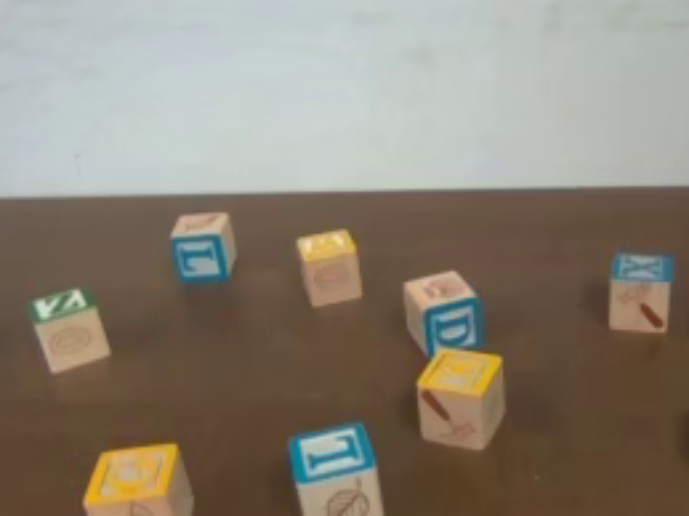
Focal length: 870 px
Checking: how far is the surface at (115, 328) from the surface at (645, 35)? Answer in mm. Approximately 379 mm.
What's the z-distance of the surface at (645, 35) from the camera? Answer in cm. Roughly 55.5 cm.
